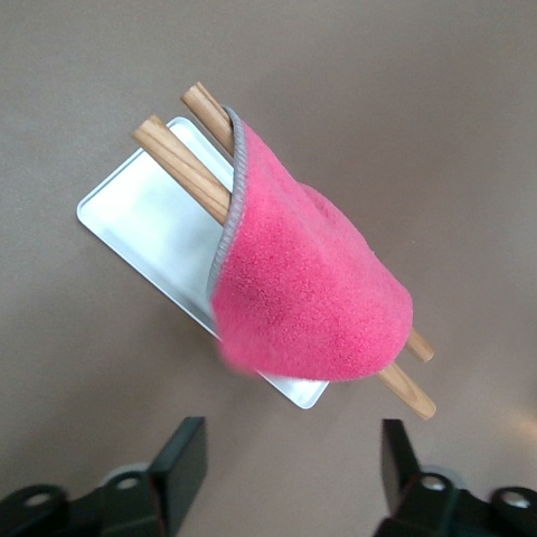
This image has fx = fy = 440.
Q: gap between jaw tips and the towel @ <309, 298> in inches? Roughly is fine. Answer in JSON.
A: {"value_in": 3}
